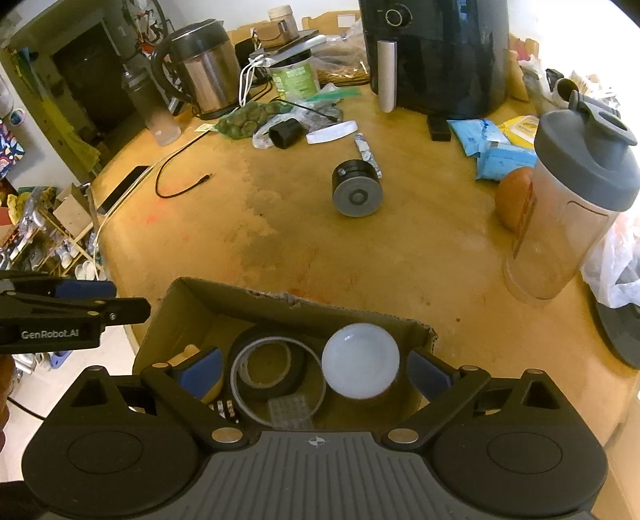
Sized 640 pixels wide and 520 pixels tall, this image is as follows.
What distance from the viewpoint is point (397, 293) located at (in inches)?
11.51

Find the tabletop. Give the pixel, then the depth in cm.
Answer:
(420, 256), 30.8 cm

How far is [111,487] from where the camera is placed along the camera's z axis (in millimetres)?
32

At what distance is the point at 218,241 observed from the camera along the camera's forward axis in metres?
0.391

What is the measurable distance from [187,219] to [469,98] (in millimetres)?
510

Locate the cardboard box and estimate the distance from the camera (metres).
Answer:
[224,298], 0.269 metres

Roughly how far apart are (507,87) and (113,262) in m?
0.833

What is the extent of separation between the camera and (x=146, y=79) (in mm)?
504

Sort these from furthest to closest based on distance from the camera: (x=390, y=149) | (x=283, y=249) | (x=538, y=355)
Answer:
(x=390, y=149) > (x=283, y=249) > (x=538, y=355)

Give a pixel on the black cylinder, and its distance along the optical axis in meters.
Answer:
[357,188], 0.322 meters

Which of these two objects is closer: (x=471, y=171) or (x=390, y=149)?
(x=471, y=171)

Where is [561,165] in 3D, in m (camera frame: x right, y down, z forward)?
(0.152, -0.070, 0.129)

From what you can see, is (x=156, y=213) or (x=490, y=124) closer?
(x=490, y=124)

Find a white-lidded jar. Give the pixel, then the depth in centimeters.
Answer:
(361, 360), 19.7 centimeters

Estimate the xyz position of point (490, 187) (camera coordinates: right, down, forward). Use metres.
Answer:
(0.232, -0.122, 0.340)

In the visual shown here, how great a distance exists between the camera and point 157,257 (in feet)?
1.332

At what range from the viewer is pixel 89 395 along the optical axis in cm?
6.1

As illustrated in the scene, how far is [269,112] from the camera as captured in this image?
512mm

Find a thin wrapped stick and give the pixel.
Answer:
(369, 154)

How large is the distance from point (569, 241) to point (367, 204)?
0.226m

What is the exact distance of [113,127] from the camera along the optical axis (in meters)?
3.154

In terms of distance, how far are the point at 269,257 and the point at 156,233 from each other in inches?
9.05
